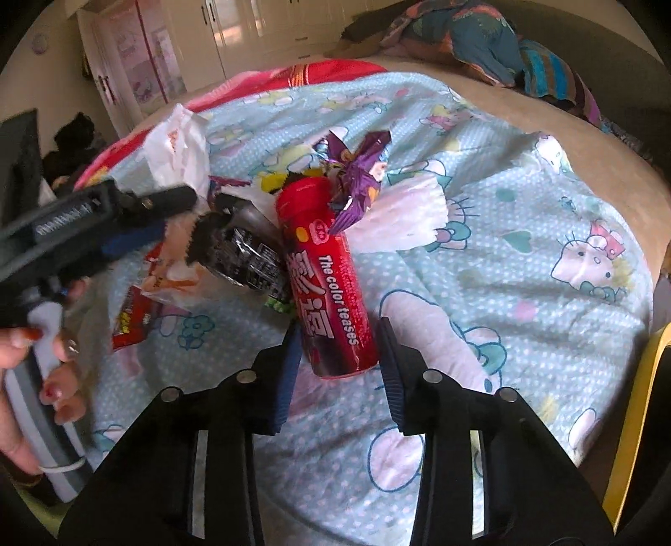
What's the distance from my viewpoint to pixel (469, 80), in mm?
636

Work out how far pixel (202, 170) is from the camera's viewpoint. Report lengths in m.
0.171

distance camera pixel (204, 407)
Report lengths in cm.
6.4

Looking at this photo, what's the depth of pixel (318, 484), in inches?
3.3

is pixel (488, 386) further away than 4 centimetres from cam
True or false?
True

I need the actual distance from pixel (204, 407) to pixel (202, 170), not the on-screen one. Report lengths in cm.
17.1

